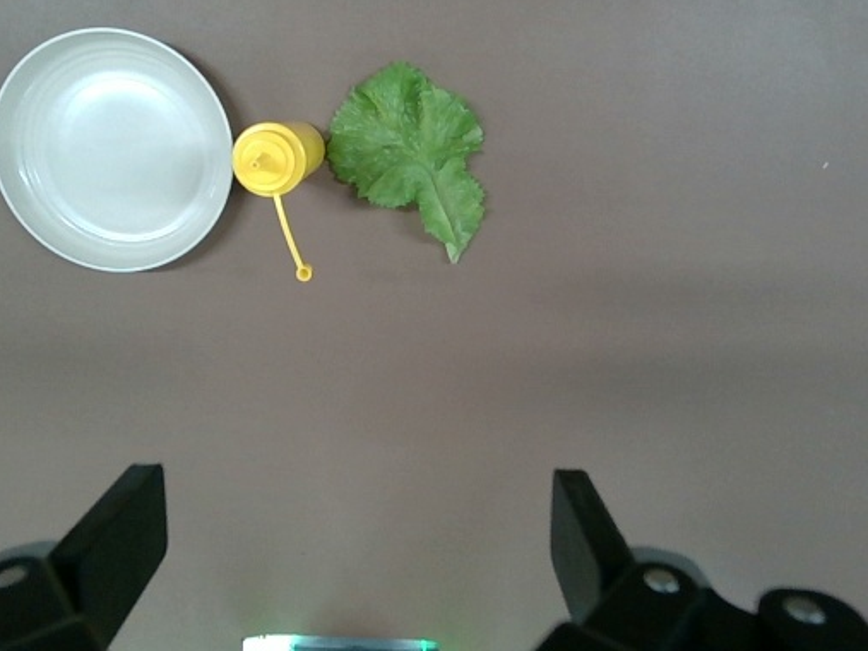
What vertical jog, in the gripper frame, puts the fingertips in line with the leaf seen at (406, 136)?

Up 102 mm.

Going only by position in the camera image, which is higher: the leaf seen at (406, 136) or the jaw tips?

The leaf seen at (406, 136).

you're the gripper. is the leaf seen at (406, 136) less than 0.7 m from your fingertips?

Yes.

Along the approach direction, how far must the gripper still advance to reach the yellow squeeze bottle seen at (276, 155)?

264 mm.

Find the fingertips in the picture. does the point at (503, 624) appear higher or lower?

Lower.

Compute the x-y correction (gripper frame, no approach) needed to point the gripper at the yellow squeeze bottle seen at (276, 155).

Left 69 mm and up 85 mm.

